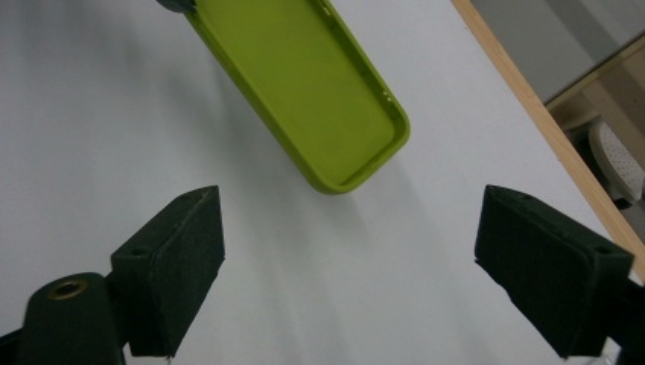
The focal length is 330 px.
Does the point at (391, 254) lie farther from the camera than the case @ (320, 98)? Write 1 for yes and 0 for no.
1
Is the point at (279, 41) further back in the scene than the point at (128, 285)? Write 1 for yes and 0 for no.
1
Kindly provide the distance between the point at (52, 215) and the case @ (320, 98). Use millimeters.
The distance from the point at (52, 215) to the case @ (320, 98) is 155 millimetres.
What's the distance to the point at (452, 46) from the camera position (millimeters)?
The point at (452, 46) appears at a camera distance of 407 millimetres.
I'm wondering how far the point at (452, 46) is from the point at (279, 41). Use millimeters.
The distance separating the point at (279, 41) and the point at (452, 46) is roughly 302 millimetres.
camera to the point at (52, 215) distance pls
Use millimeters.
The picture puts the point at (52, 215) at a depth of 170 millimetres.
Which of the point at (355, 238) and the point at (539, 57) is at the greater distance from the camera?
Of the two, the point at (355, 238) and the point at (539, 57), the farther is the point at (539, 57).
